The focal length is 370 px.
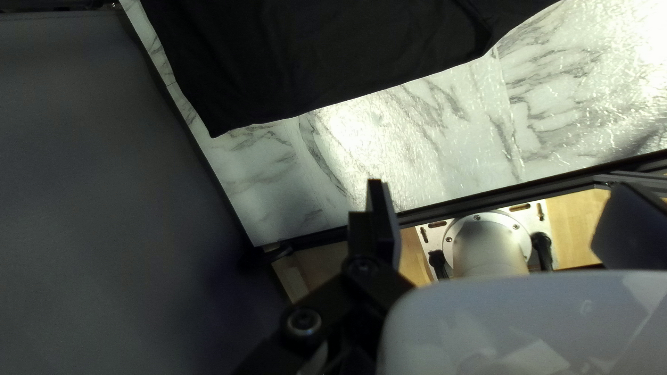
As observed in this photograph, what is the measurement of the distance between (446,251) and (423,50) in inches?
12.19

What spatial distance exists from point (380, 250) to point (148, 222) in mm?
509

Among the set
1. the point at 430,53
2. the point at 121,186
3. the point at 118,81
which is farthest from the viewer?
the point at 118,81

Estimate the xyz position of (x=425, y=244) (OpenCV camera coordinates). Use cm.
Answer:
(14.6, 7.8, 60.8)

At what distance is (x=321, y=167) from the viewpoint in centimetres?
58.8

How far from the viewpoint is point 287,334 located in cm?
8.9

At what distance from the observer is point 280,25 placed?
50.3cm

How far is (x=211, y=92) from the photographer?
1.849 ft

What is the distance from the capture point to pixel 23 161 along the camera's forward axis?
41.1 cm

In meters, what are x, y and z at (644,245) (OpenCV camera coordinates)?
(0.102, 0.016, 0.124)

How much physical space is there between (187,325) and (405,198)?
375mm

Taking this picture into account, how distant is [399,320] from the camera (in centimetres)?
7.4

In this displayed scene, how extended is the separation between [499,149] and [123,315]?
21.01 inches

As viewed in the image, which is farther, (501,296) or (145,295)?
(145,295)

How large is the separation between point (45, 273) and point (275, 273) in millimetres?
382

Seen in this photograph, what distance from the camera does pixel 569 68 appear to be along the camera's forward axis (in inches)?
17.58

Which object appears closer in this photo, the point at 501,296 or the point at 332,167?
the point at 501,296

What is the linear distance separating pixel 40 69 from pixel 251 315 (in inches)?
18.82

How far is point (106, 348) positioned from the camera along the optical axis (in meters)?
0.441

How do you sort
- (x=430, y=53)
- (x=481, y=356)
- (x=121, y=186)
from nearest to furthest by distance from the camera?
(x=481, y=356), (x=430, y=53), (x=121, y=186)

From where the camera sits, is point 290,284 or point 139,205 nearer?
point 139,205

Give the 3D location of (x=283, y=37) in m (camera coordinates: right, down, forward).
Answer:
(-0.069, -0.216, 0.509)

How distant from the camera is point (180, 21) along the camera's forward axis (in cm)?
53.1
